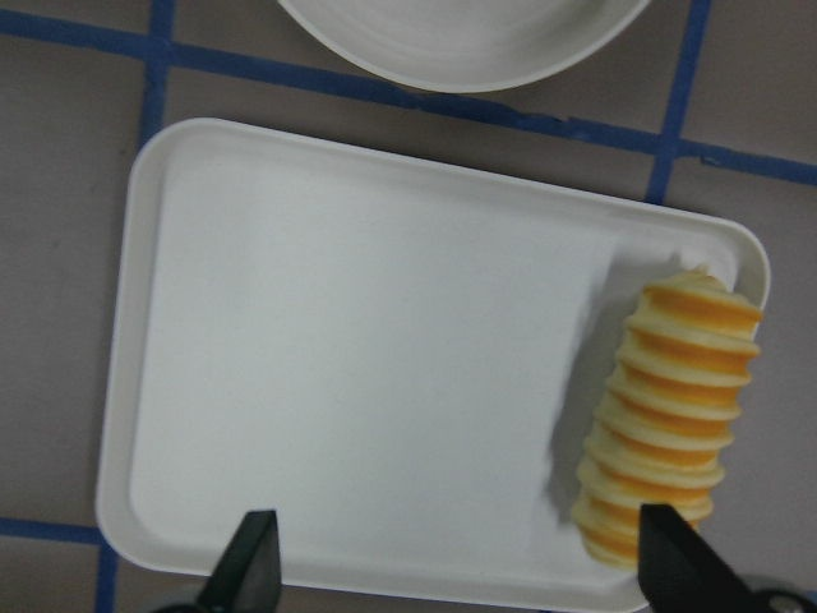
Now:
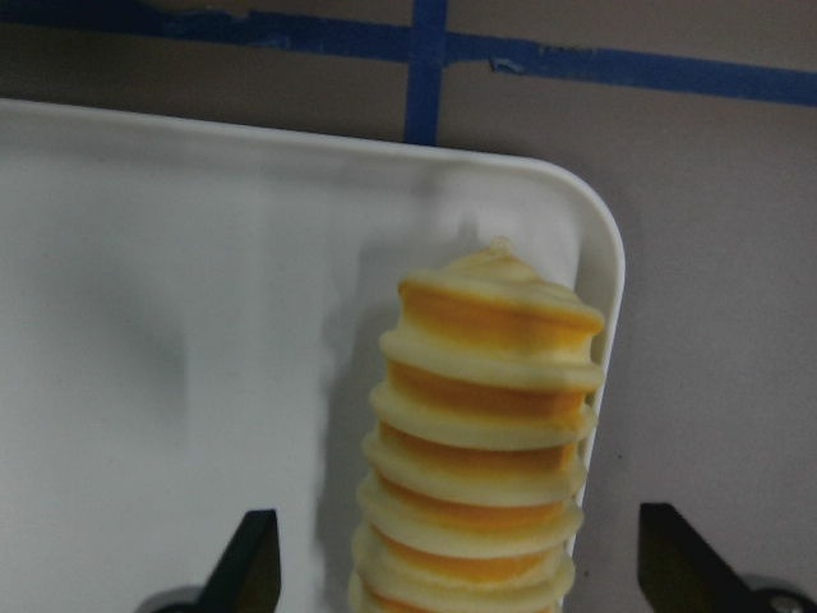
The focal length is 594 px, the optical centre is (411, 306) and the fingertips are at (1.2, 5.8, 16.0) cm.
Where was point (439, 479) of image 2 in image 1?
[669, 401]
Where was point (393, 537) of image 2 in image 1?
[632, 437]
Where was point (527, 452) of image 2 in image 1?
[722, 388]
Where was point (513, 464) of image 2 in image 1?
[712, 395]
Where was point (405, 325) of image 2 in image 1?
[651, 311]
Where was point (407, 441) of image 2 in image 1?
[649, 379]
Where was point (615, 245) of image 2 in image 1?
[766, 271]
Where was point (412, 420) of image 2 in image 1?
[659, 367]
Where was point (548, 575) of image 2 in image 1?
[714, 467]
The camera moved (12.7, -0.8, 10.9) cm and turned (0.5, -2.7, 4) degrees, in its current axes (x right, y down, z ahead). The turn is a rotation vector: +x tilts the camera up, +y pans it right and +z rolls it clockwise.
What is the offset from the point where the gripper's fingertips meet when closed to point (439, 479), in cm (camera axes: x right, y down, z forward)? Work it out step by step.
Match in image 1: (669, 401)
Lens distortion: small
With the camera's turn undone = (669, 401) rotated by (-0.5, 2.7, -4) degrees = (710, 389)
Shift in x = 710 − 439 = 271 px
Pixels from centre = 710 − 411 = 299 px
Depth = (focal length × move right − pixels from centre × move ahead) / shift = (594 × 12.7 − 299 × 10.9) / 271 = (7543.8 − 3259.1) / 271 = 4284.7 / 271 = 15.8 cm
Right of the camera = (x − centre x) × depth / focal length = (439 − 411) × 15.8 / 594 = 0.7 cm
Down from the camera = (y − centre y) × depth / focal length = (479 − 306) × 15.8 / 594 = 4.6 cm
Offset = (right, down, depth) − fingertips = (0.7, 4.6, 15.8) − (1.2, 5.8, 16.0) = (-0.5, -1.2, -0.2) cm
Would closing now pinch that exact spot? maybe
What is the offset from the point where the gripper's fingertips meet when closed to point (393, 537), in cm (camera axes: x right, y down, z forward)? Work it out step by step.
Match in image 1: (632, 437)
Lens distortion: small
With the camera's turn undone = (632, 437) rotated by (-0.5, 2.7, -4) degrees = (674, 428)
Shift in x = 674 − 393 = 281 px
Pixels from centre = 674 − 411 = 263 px
Depth = (focal length × move right − pixels from centre × move ahead) / shift = (594 × 12.7 − 263 × 10.9) / 281 = (7543.8 − 2866.7) / 281 = 4677.1 / 281 = 16.6 cm
Right of the camera = (x − centre x) × depth / focal length = (393 − 411) × 16.6 / 594 = -0.5 cm
Down from the camera = (y − centre y) × depth / focal length = (537 − 306) × 16.6 / 594 = 6.5 cm
Offset = (right, down, depth) − fingertips = (-0.5, 6.5, 16.6) − (1.2, 5.8, 16.0) = (-1.7, 0.7, 0.6) cm
Would closing now pinch that exact spot? maybe
